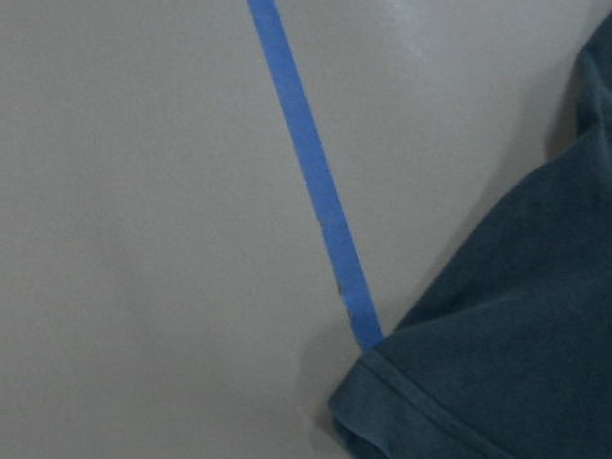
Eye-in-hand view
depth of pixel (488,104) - 23.5 cm.
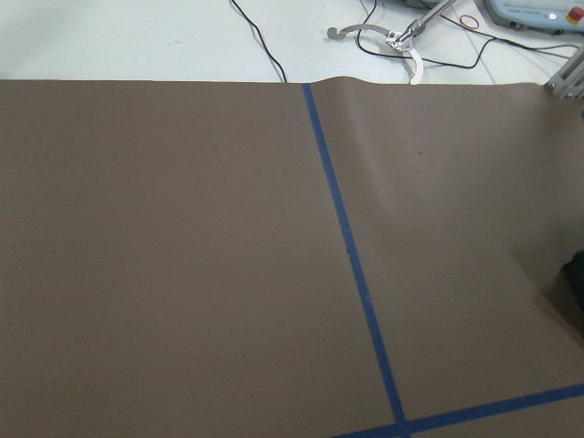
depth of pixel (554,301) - 44.1 cm.
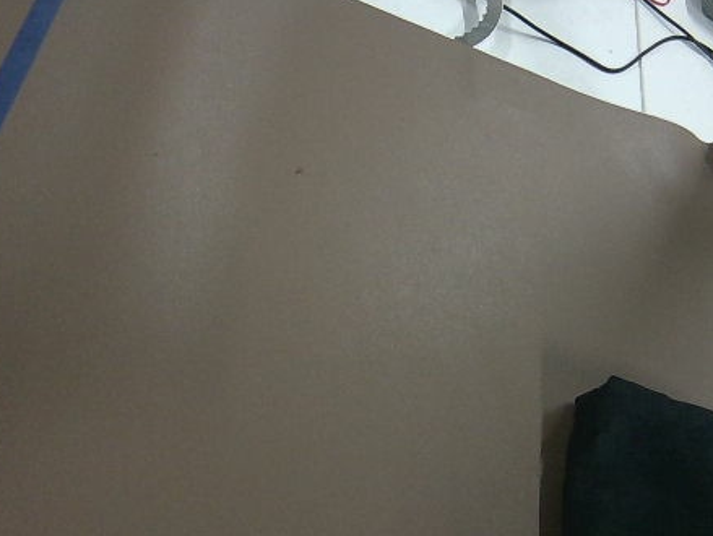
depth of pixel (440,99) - 38.8 cm.
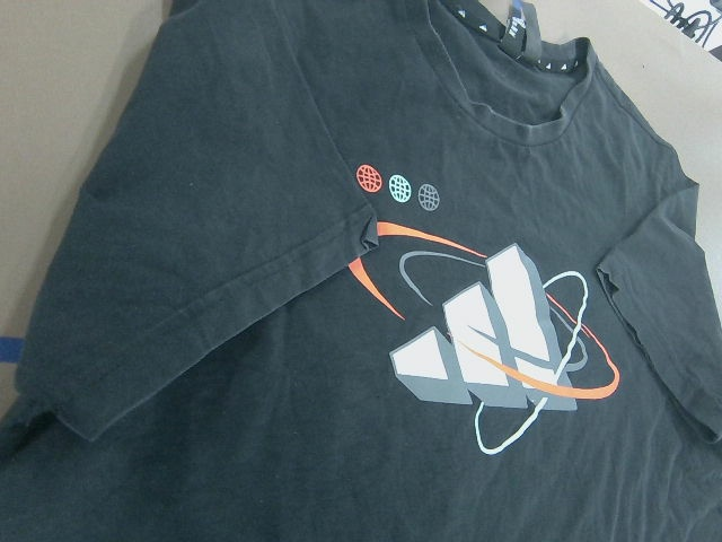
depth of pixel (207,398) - 24.3 cm.
